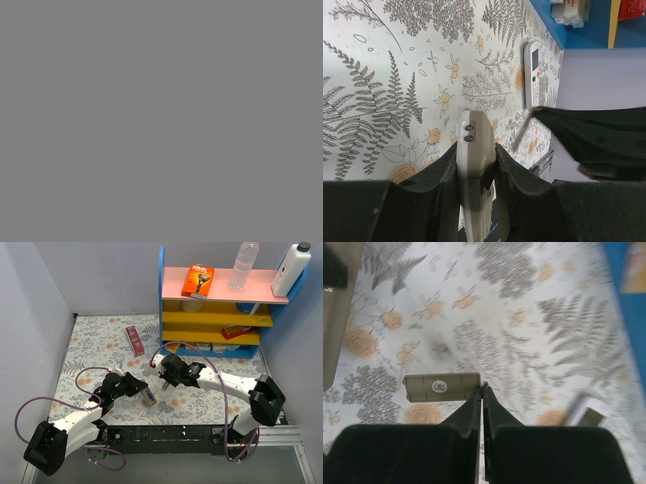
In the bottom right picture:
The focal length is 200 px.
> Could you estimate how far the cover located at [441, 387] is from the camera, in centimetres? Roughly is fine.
That's 15 centimetres.
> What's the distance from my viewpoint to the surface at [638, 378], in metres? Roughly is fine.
Approximately 0.28 metres.
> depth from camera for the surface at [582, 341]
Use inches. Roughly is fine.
About 10 inches from the camera.
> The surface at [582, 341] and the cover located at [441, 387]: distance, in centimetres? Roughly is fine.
19 centimetres
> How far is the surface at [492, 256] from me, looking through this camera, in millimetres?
It's roughly 204 millimetres from the lens.
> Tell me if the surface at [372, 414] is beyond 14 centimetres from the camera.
yes
